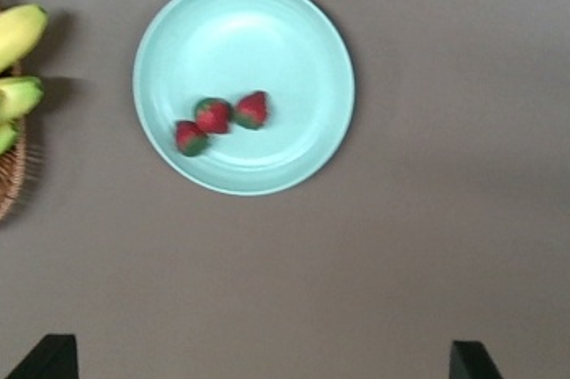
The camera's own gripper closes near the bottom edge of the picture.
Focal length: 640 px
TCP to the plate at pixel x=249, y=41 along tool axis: 43 cm.
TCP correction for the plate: Left: 4 cm and up: 11 cm.
